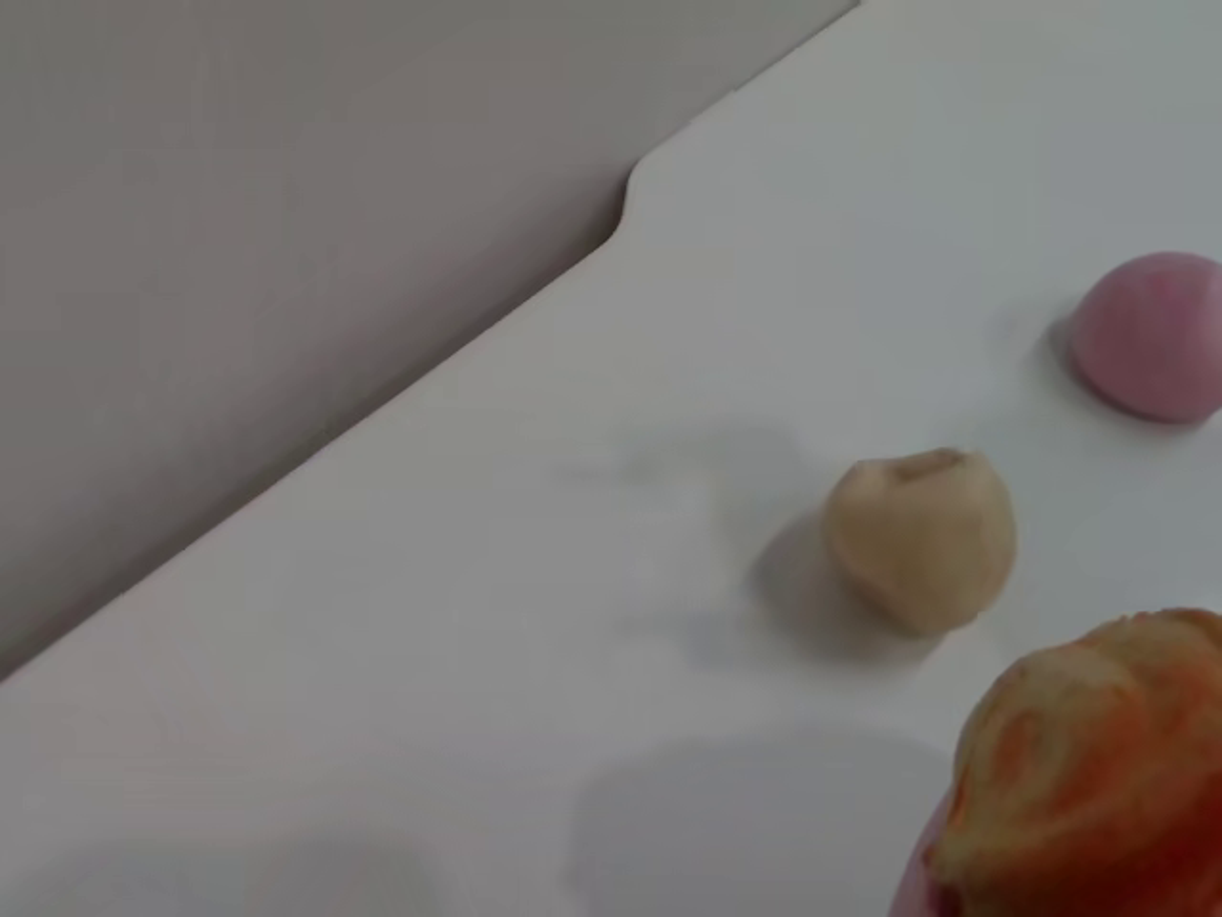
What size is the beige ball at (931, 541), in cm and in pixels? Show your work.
Real size ~ 5.3 cm
Endpoints: (832, 557), (1014, 529)
Size in the image = sqrt((1014 - 832)**2 + (557 - 529)**2) = 184 px
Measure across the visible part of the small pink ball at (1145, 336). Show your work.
Real size ~ 5.8 cm
Endpoints: (1145, 256), (1145, 415)
Size in the image = 415 - 256 = 159 px
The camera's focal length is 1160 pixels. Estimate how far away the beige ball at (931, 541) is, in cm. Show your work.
Depth = focal length * real size / size in the image = 1160 * 5.3 / 184 = 33.4 cm
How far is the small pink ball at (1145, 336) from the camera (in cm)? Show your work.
Depth = focal length * real size / size in the image = 1160 * 5.8 / 159 = 42.3 cm
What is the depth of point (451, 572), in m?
0.367
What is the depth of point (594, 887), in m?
0.309
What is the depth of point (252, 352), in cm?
37.1
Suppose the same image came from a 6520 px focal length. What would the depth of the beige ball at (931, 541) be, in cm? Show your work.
Depth = focal length * real size / size in the image = 6520 * 5.3 / 184 = 187.8 cm
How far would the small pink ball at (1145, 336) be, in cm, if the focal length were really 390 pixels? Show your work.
Depth = focal length * real size / size in the image = 390 * 5.8 / 159 = 14.2 cm
